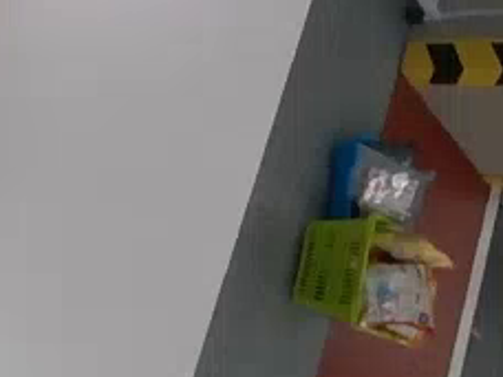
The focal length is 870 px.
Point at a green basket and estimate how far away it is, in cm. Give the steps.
Location: (336, 243)
Edges: (321, 310), (353, 218)
Size in pixels = √((353 − 321)² + (310 − 218)²) = 97 px
Real size ≈ 22.0 cm
Distance = focal length × real size / size in pixels = 870 × 22.0 / 97 = 197.3 cm
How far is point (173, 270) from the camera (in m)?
0.446
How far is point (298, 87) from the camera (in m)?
2.025
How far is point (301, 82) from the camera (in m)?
2.032
